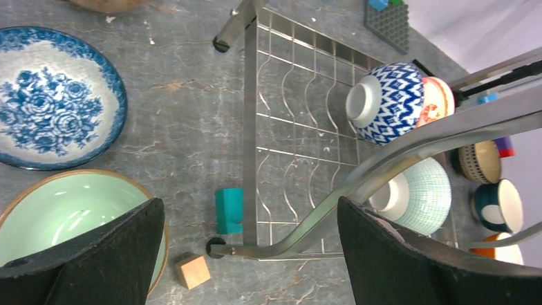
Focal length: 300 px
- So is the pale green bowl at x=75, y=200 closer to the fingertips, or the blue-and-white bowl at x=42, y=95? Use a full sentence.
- Between the blue-and-white bowl at x=42, y=95 and the pale green bowl at x=75, y=200, the end-of-arm tool is nearest to the pale green bowl.
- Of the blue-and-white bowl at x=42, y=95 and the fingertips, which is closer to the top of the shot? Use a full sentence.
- The blue-and-white bowl at x=42, y=95 is closer to the top edge than the fingertips.
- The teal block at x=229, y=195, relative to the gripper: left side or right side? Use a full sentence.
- Compared with the jaws, the teal block at x=229, y=195 is off to the left.
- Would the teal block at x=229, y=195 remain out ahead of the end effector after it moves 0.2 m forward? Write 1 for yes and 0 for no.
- 0
